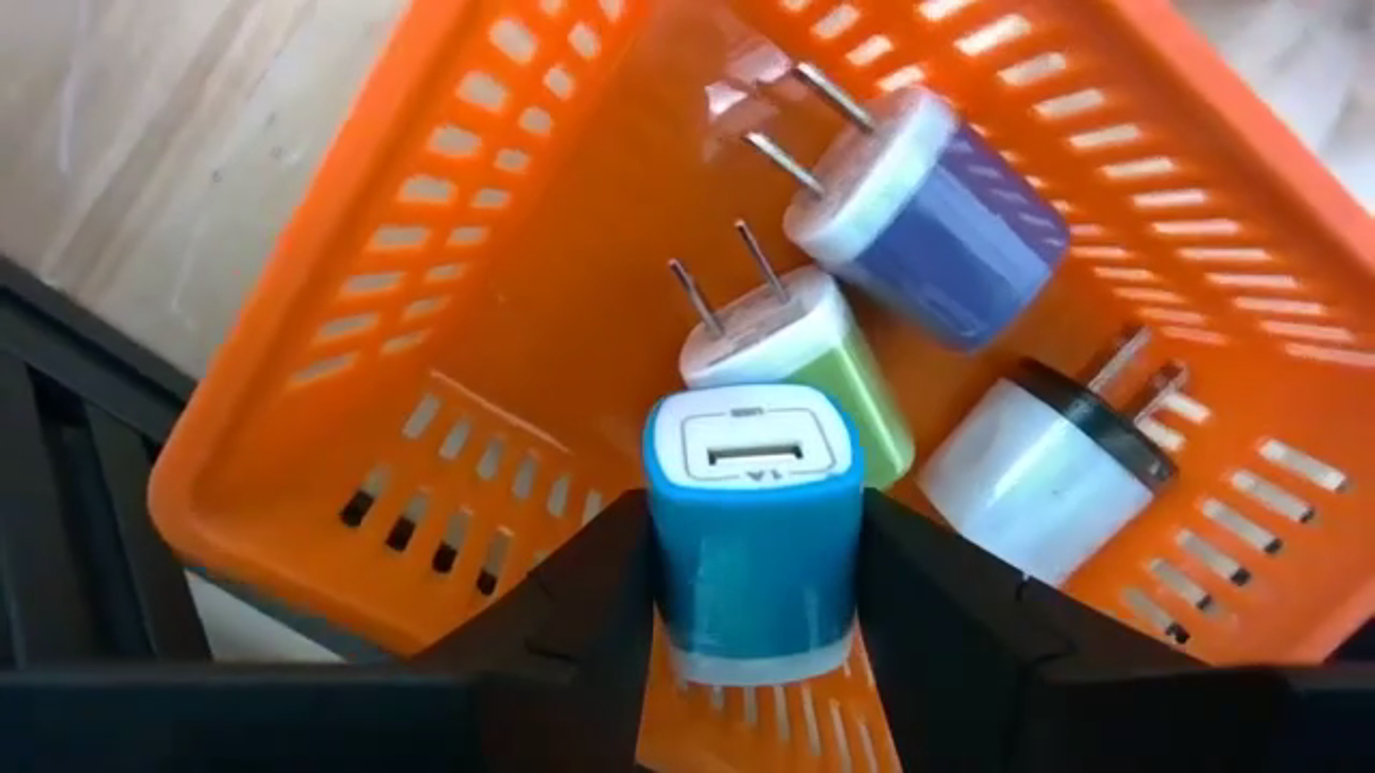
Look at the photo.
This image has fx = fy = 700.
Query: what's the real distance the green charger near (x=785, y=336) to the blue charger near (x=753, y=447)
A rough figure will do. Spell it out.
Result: twenty-five millimetres
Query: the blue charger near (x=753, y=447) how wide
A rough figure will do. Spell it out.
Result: twenty-four millimetres
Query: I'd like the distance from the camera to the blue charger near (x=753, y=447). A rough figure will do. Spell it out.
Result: eighty-five millimetres
